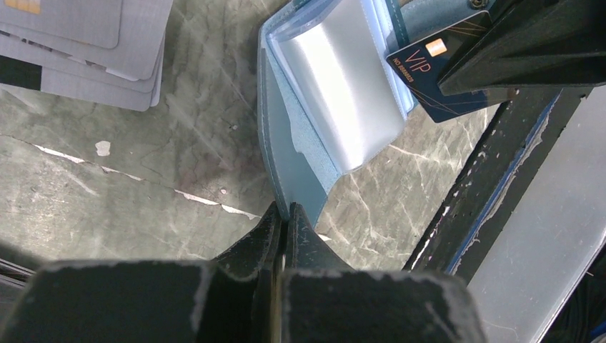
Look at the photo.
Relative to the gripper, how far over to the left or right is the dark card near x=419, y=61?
Around 7.4 cm right.
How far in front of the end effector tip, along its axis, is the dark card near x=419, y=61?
Close to 8.4 cm.
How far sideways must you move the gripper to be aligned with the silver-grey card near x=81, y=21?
From here, 7.1 cm left.
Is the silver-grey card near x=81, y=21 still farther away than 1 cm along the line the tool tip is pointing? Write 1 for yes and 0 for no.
1
